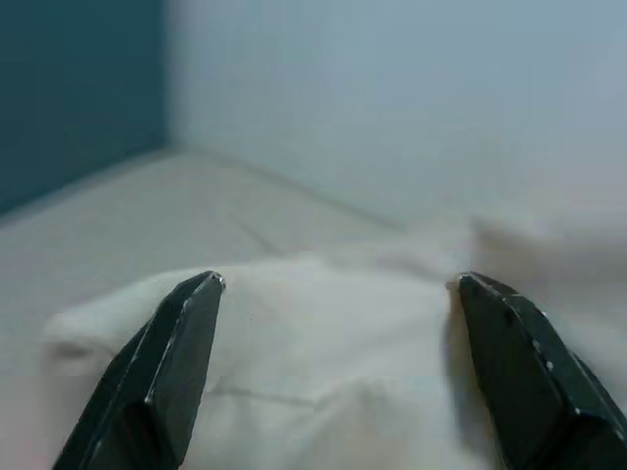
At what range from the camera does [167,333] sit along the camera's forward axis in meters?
0.08

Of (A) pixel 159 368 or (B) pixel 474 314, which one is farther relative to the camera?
(B) pixel 474 314

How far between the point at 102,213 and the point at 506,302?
0.87m

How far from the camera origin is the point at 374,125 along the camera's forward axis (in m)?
0.85

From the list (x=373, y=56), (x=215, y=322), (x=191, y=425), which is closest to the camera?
(x=191, y=425)

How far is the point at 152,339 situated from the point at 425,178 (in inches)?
32.81

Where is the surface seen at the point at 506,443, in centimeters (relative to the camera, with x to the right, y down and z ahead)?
(3.8, 4.2, 8.0)

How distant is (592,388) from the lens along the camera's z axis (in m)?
0.07

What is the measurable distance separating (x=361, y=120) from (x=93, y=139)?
582 mm

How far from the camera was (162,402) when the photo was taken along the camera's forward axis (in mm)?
70

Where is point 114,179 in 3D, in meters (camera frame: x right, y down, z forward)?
(-0.448, -0.123, 0.875)

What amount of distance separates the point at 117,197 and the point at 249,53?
42.5 centimetres

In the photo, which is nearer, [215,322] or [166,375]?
[166,375]

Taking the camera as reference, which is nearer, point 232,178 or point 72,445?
point 72,445

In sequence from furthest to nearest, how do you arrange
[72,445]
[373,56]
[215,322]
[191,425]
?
[373,56] → [215,322] → [191,425] → [72,445]

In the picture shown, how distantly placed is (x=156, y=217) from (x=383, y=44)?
57.2cm

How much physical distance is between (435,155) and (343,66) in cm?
26.5

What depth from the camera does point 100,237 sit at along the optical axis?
78.1 centimetres

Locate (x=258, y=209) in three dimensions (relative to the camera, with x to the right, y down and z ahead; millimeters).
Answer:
(-128, -57, 866)

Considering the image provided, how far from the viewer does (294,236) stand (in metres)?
0.82

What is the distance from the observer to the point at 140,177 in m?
0.89

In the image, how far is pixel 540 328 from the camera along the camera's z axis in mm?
80

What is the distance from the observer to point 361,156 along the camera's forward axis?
2.938 ft
